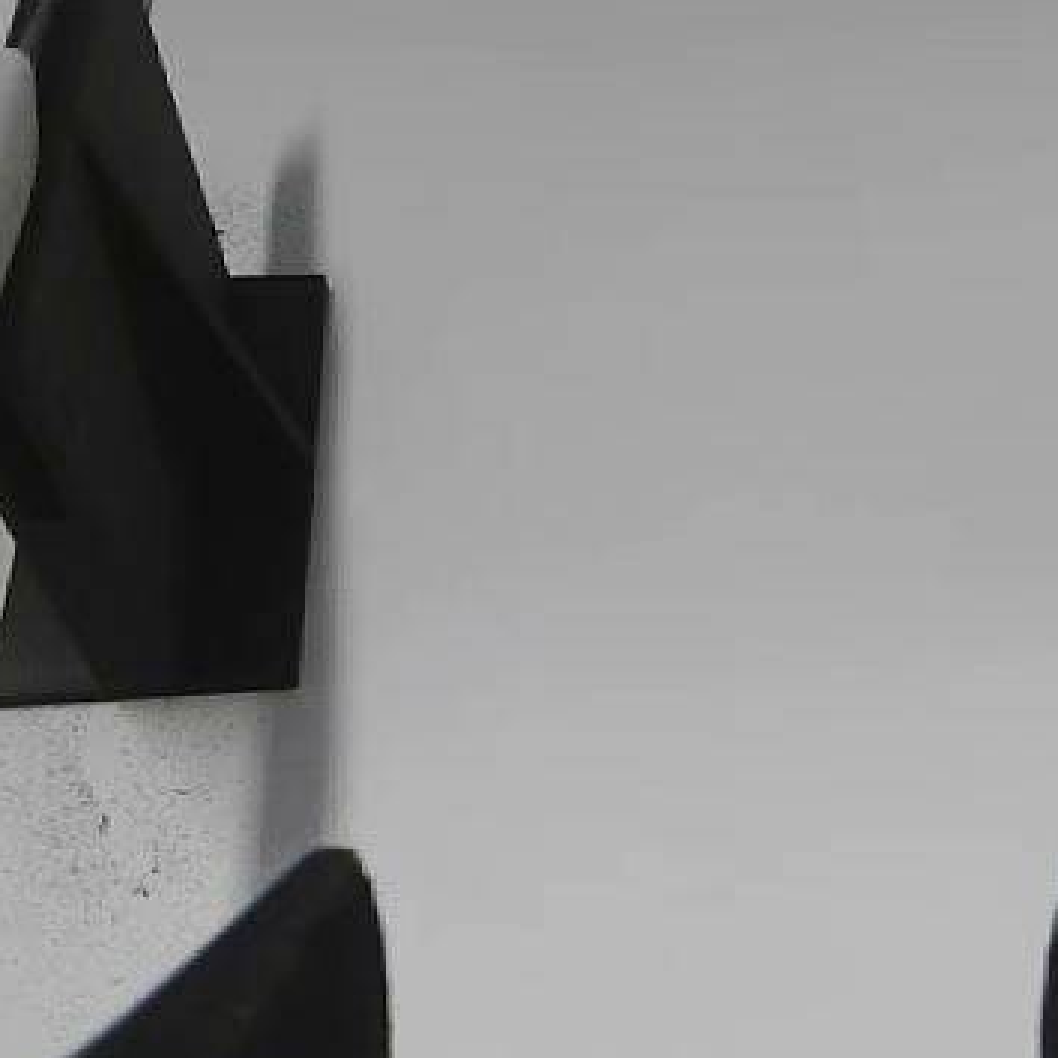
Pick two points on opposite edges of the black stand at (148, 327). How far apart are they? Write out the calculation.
Physical size ≈ 17.1 cm
Endpoints: (119, 698), (168, 87)
Apparent size = √((168 - 119)² + (698 - 87)²) = 613 px
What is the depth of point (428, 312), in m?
0.467
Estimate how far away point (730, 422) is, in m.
0.446
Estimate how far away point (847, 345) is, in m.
0.465
